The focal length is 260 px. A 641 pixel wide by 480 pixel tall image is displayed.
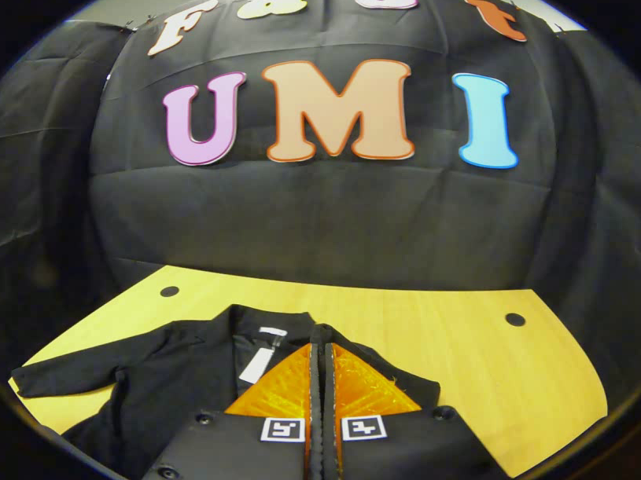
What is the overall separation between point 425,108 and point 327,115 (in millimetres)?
235

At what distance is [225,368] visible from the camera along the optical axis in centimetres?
34.0

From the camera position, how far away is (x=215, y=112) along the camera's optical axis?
594mm

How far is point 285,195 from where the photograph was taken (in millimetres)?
643

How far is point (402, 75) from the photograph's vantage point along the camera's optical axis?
486 millimetres

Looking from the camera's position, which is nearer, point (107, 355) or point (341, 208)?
point (107, 355)

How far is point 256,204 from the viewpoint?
26.16 inches

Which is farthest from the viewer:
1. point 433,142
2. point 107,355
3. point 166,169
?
point 166,169

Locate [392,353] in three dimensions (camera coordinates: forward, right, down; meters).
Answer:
(0.400, 0.129, 0.221)

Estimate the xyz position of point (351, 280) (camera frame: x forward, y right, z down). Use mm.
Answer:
(687, 84, 123)

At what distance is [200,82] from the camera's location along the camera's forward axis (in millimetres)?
567

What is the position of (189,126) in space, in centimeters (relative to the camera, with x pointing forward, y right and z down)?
(61.4, -37.3, -38.5)

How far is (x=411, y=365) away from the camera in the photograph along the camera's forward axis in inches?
14.35

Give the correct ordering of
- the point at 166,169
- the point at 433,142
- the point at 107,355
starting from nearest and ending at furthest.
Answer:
1. the point at 107,355
2. the point at 433,142
3. the point at 166,169

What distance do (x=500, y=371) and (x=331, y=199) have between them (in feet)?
1.84

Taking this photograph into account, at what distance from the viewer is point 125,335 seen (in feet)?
1.30

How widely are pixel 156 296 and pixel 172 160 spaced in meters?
0.45

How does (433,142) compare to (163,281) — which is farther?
(163,281)

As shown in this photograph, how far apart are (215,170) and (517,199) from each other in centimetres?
81.0

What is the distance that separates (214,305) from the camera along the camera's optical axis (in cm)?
55.0

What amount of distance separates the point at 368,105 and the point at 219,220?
524 millimetres

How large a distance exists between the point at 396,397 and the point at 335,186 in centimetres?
57.5
